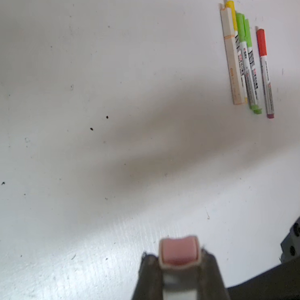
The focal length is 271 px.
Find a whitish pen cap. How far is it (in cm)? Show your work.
Pixel: (228, 23)
Edge pixels: (224, 8), (231, 37)
Apparent span = √((231 − 224)² + (37 − 8)²) = 30 px
Physical span ≈ 4.0 cm
Distance from the camera = focal length × physical span / apparent span = 271 × 4.0 / 30 = 36.1 cm
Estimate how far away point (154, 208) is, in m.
0.282
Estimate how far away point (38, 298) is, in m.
0.203
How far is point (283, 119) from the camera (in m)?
0.503
